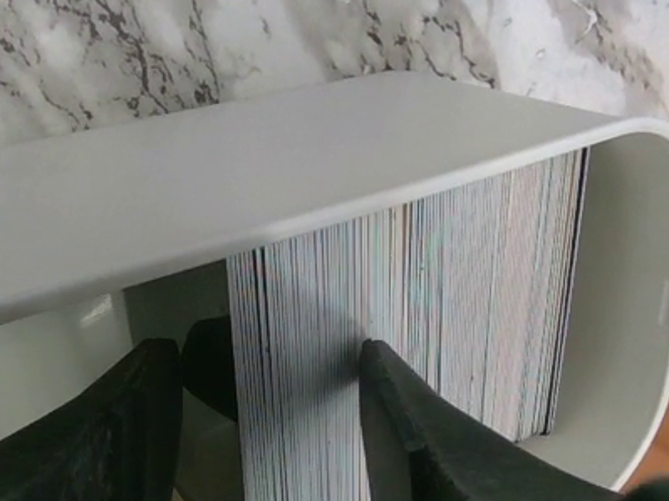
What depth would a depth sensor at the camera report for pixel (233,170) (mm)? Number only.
124
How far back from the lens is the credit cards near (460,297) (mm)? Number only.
159
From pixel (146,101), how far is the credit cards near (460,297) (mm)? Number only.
83
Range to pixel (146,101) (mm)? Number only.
166
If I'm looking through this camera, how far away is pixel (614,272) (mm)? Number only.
181
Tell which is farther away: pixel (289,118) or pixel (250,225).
pixel (289,118)
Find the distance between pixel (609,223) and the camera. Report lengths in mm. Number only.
176
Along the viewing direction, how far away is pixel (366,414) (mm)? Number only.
130
